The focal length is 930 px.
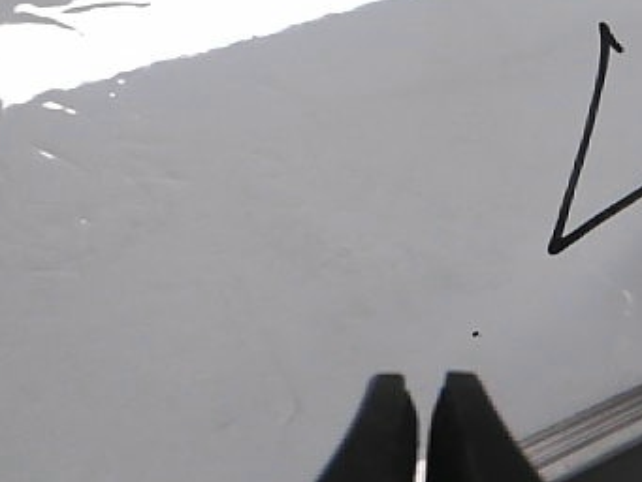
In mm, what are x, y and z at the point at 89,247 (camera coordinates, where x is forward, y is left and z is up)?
(315, 75, -2)

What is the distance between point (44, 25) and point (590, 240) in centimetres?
21.7

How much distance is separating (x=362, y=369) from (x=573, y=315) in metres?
0.09

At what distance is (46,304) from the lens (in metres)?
0.31

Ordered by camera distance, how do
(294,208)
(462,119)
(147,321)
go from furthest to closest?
(462,119) → (294,208) → (147,321)

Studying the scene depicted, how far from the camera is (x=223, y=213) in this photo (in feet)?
1.08

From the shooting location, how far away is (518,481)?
8.7cm

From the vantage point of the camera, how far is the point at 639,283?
364 millimetres

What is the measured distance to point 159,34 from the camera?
336 millimetres

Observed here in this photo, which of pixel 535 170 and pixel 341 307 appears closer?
pixel 341 307

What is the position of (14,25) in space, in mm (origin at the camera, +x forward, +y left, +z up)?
(324, 103, 73)

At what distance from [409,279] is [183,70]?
111 mm

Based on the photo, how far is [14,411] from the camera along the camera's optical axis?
0.30 metres

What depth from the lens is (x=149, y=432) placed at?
30.7 centimetres

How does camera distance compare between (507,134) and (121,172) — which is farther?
(507,134)

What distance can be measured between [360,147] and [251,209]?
0.158 feet

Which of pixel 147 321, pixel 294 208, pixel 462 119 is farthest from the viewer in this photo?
pixel 462 119

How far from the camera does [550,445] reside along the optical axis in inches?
13.25

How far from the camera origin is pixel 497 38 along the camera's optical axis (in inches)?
14.70

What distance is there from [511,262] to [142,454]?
148mm

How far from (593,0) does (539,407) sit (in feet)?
0.58

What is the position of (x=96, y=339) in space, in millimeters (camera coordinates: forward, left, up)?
(310, 70, -31)
